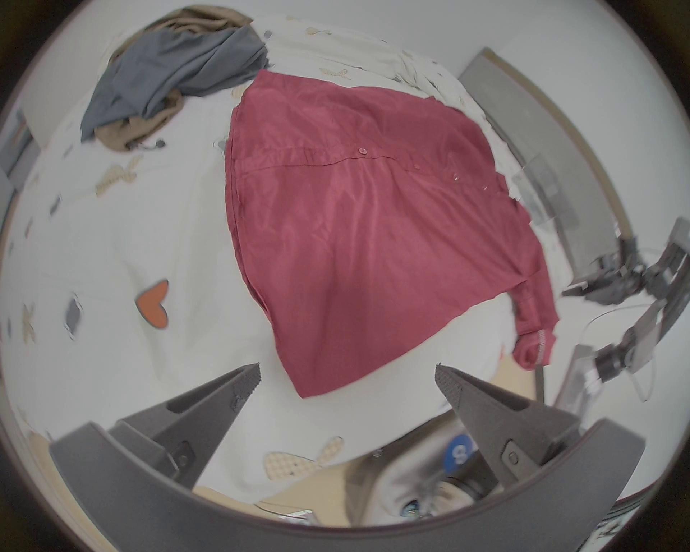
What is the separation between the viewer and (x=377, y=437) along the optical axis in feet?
0.497

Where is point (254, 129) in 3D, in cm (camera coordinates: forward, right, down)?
(18.6, -11.6, -18.9)

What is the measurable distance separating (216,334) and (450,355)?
0.248m

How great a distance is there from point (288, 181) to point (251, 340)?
0.163m

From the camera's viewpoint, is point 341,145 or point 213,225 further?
point 341,145

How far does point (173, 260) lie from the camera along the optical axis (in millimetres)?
131

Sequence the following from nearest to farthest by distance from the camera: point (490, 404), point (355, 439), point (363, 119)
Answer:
point (490, 404)
point (355, 439)
point (363, 119)

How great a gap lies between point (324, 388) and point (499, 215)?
45.1 cm

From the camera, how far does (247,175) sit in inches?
6.77

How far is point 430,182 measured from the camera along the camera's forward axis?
26.0 centimetres

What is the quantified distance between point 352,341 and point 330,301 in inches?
1.51

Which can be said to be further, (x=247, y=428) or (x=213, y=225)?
(x=213, y=225)

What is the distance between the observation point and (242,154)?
0.175m

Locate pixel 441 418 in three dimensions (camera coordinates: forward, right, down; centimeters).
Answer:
(18.0, 12.0, 17.6)

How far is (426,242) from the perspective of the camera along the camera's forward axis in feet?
0.697

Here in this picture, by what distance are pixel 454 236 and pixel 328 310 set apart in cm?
20.5

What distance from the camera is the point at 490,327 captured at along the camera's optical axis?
0.229m

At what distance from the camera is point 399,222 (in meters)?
0.205

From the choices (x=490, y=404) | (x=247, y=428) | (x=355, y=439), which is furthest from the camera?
(x=355, y=439)

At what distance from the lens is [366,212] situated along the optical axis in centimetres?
19.6

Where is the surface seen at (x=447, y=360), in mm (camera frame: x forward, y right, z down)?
(195, 123, 101)

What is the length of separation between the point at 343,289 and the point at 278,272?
0.058 metres
